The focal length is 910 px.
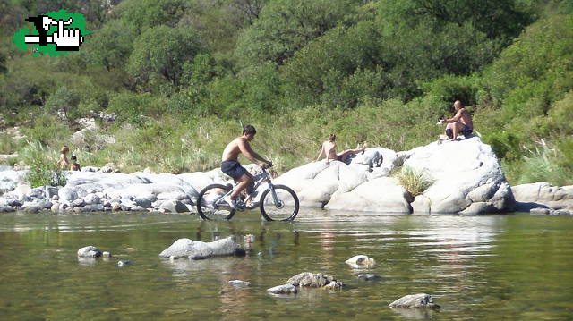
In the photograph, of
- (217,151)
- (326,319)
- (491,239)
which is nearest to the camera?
(326,319)

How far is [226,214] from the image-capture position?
20.4 meters

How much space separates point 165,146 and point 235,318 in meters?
34.5

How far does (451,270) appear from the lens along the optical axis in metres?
10.9

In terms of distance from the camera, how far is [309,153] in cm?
3509

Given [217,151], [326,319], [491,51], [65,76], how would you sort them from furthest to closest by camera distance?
1. [65,76]
2. [491,51]
3. [217,151]
4. [326,319]

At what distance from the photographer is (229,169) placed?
60.8 feet

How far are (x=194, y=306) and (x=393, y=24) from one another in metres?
48.1

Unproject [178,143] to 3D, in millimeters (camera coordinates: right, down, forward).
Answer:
(-4892, -771, 41125)

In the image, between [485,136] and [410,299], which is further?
[485,136]

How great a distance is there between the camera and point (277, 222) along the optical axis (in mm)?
18812

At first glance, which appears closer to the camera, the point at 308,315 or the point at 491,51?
the point at 308,315

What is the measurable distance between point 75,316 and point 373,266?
14.5 feet

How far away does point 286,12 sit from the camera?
6544 cm

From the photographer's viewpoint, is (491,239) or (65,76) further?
(65,76)

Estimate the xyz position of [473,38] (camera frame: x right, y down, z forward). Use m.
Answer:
(9.78, -6.38, 47.53)

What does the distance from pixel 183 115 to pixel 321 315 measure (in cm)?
4351

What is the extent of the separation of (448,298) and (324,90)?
3895 centimetres

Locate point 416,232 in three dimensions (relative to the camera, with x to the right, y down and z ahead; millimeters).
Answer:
(2323, 1293, 16172)

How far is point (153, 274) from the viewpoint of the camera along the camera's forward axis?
1068cm

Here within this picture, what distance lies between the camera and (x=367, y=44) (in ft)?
157

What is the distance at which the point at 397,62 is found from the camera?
47188 mm

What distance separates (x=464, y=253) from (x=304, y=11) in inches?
2070
